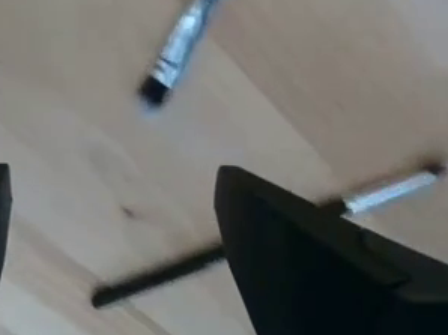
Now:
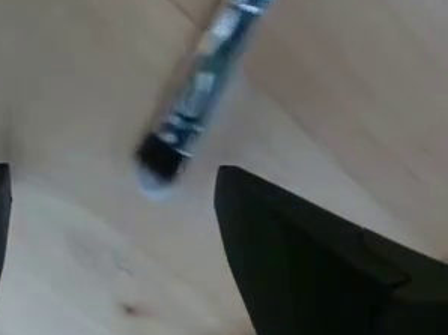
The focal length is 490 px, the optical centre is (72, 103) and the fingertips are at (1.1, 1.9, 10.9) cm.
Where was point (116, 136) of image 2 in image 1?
[121, 74]
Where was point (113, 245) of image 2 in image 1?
[119, 158]
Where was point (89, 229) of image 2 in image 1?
[101, 144]
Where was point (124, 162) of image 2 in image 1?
[128, 94]
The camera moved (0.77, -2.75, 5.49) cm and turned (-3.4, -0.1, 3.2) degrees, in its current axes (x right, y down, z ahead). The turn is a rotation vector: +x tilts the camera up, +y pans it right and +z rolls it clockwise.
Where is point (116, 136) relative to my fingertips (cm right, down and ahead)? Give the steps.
In image 1: (121, 74)
Lens distortion: small
Without the rotation = (121, 74) rotated by (3.4, 0.1, -3.2) degrees = (120, 42)
Disparity in y = 42 - 136 = -94 px
Pixels from centre = 42 - 103 = -61 px
Depth = (focal length × move down - pixels from centre × move ahead) / disparity = (490 × (-2.75) - (-61) × 5.49) / (-94) = (-1347.5 - (-334.89)) / (-94) = -1012.61 / (-94) = 10.8 cm
Right of the camera = (x - centre x) × depth / focal length = (116 - 72) × 10.8 / 490 = 1.0 cm
Down from the camera = (y - centre y) × depth / focal length = (136 - 103) × 10.8 / 490 = 0.7 cm
Offset = (right, down, depth) - fingertips = (1.0, 0.7, 10.8) - (1.1, 1.9, 10.9) = (-0.1, -1.2, -0.1) cm
Is that point where the fingertips would close? maybe
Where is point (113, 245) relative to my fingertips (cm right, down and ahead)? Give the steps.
In image 1: (119, 158)
Lens distortion: small
Without the rotation = (119, 158) rotated by (3.4, 0.1, -3.2) degrees = (122, 126)
Disparity in y = 126 - 245 = -119 px
Pixels from centre = 126 - 103 = 23 px
Depth = (focal length × move down - pixels from centre × move ahead) / disparity = (490 × (-2.75) - 23 × 5.49) / (-119) = (-1347.5 - 126.27) / (-119) = -1473.77 / (-119) = 12.4 cm
Right of the camera = (x - centre x) × depth / focal length = (113 - 72) × 12.4 / 490 = 1.0 cm
Down from the camera = (y - centre y) × depth / focal length = (245 - 103) × 12.4 / 490 = 3.6 cm
Offset = (right, down, depth) - fingertips = (1.0, 3.6, 12.4) - (1.1, 1.9, 10.9) = (-0.1, 1.7, 1.5) cm
Is that point where the fingertips would close? no
